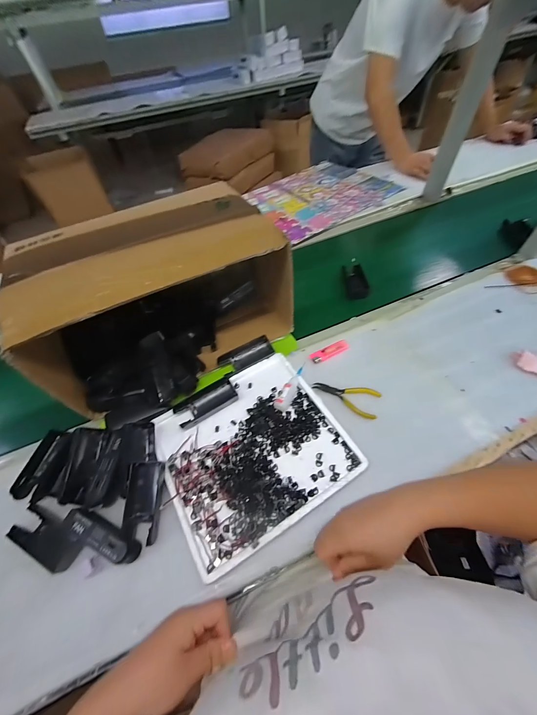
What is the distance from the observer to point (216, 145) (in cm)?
176.4

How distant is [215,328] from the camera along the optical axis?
1.904 feet

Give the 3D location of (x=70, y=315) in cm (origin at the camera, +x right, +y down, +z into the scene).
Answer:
(-25.0, -5.3, 34.2)

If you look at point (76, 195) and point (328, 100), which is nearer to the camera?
point (328, 100)

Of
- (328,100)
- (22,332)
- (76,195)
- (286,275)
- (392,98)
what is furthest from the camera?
(76,195)

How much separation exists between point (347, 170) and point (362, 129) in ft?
0.968

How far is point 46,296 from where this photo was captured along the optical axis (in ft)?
1.119

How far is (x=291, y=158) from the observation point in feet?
7.795

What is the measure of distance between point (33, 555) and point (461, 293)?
886mm

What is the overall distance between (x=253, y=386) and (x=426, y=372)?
324mm

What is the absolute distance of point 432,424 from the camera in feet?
1.624

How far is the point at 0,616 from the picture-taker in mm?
348

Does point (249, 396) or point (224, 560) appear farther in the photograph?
point (249, 396)

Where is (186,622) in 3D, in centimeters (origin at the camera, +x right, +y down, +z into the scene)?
(-8.5, 27.5, 28.2)

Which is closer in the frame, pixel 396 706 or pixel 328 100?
pixel 396 706

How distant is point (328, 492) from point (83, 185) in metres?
2.534

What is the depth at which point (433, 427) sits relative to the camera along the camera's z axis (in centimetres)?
49.4

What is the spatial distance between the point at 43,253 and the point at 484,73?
3.164 feet

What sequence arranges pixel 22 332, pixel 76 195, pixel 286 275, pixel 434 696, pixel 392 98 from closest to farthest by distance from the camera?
pixel 434 696
pixel 22 332
pixel 286 275
pixel 392 98
pixel 76 195

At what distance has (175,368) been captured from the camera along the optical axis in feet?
1.572

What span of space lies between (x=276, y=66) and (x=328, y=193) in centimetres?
191.4

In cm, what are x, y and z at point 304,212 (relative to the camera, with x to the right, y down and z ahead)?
(11.4, -45.6, 85.4)

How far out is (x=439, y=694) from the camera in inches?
6.23
